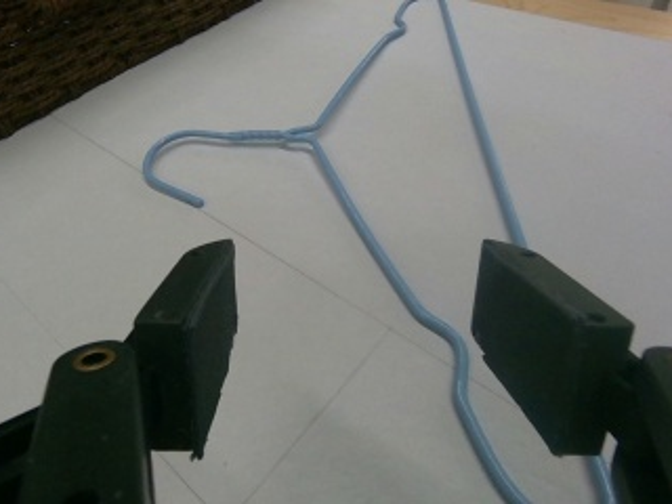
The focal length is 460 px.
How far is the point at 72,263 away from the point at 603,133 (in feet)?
0.956

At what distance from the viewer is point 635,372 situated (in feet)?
0.230

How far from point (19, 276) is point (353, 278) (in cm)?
16.3

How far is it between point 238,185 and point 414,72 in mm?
152

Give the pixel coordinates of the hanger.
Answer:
(364, 227)

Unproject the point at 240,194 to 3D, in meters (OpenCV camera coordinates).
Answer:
(-0.052, -0.031, 0.244)

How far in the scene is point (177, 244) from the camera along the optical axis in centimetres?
22.3

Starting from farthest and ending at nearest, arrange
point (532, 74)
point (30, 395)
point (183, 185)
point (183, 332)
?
1. point (532, 74)
2. point (183, 185)
3. point (30, 395)
4. point (183, 332)

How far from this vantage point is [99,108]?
0.310 meters

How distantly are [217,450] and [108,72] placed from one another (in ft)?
0.975

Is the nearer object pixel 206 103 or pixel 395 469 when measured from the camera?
pixel 395 469

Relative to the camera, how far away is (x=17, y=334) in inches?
7.59

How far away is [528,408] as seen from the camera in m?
0.086

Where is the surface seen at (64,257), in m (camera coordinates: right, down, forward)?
(-0.137, 0.003, 0.222)

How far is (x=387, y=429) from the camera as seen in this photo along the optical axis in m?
0.160

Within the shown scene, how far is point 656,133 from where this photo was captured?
0.843 ft

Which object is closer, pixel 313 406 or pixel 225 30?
pixel 313 406

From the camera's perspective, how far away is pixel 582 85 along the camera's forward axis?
0.292 meters
